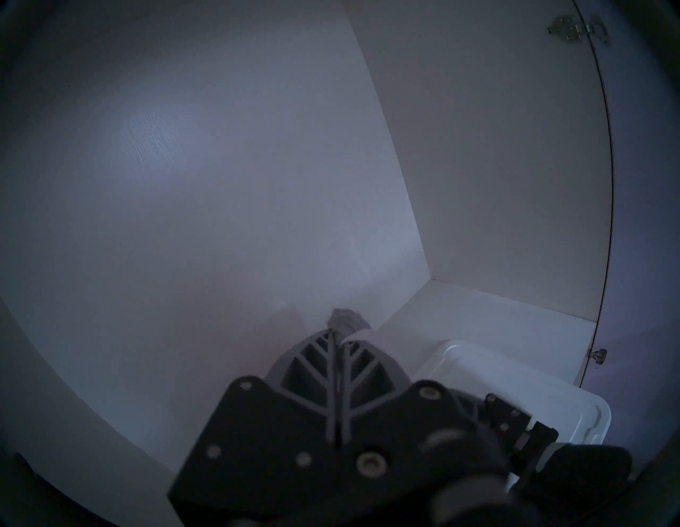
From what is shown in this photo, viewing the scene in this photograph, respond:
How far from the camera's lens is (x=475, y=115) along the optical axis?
0.513m

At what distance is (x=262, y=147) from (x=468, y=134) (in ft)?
1.512

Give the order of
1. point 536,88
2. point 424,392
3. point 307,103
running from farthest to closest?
1. point 307,103
2. point 536,88
3. point 424,392

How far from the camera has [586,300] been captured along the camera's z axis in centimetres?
52.3

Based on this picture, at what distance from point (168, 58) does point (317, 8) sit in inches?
15.01

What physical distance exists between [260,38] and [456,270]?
0.818 m

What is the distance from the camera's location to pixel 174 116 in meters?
0.423

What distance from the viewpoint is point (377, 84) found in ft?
2.127

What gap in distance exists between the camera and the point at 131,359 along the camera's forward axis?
444mm

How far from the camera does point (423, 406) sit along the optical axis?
6.8cm

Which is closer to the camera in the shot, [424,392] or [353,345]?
[424,392]

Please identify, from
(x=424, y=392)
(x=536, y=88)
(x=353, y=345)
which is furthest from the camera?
(x=536, y=88)

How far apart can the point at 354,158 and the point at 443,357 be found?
1.824ft

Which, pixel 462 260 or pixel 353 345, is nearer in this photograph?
pixel 353 345

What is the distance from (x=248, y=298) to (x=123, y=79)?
49.1 cm

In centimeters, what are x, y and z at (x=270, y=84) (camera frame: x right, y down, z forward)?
(-14.4, -37.8, 51.0)

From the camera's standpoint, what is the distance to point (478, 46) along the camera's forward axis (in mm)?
418

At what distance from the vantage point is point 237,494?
0.140ft

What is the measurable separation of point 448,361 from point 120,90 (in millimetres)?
888

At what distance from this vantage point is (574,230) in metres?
0.477

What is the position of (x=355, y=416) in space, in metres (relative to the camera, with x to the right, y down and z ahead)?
(0.005, 0.042, 0.068)

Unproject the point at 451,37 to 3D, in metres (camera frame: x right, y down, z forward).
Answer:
(0.232, -0.458, 0.443)
